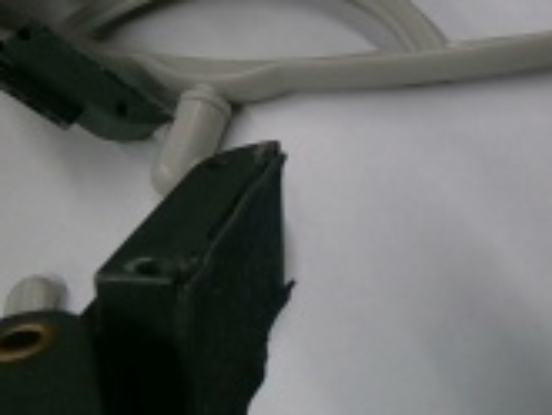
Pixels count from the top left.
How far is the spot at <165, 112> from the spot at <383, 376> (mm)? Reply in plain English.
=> As the crow flies, the spot at <165, 112> to the spot at <383, 376> is 92 millimeters.
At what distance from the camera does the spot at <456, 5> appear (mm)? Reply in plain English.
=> The z-distance from the camera to the spot at <456, 5> is 197 millimeters.
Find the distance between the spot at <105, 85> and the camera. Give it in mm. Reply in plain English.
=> From the viewpoint of this photo, the spot at <105, 85> is 190 millimeters away.
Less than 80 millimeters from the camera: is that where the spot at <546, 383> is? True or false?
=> false
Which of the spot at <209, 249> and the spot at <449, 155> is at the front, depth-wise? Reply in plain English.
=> Comparing the spot at <209, 249> with the spot at <449, 155>, the nearer to the camera is the spot at <209, 249>.
